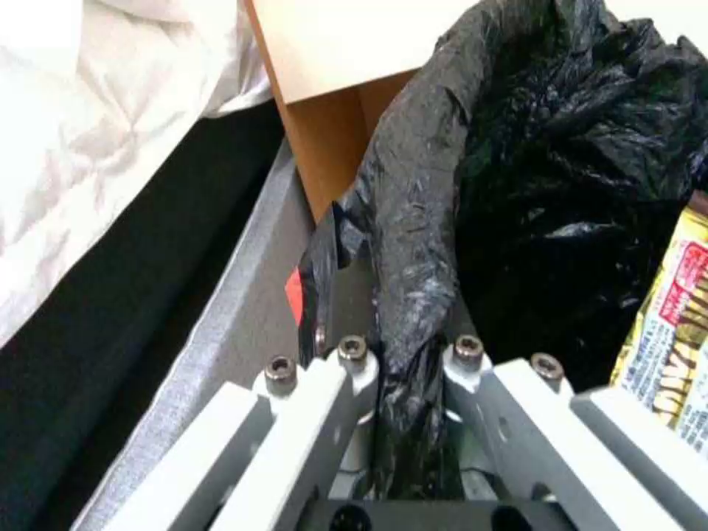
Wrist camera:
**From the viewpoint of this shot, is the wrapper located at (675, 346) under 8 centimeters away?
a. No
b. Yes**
a

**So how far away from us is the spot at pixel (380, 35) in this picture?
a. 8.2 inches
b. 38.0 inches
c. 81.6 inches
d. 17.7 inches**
d

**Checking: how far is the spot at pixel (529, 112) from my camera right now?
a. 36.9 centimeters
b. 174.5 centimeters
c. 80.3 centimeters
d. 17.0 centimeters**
d

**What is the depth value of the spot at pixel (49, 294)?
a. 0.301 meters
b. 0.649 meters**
a

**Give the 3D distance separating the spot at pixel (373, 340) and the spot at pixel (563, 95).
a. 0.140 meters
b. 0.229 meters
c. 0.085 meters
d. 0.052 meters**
a

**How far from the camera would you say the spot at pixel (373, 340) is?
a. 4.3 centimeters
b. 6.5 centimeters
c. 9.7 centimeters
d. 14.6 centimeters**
c

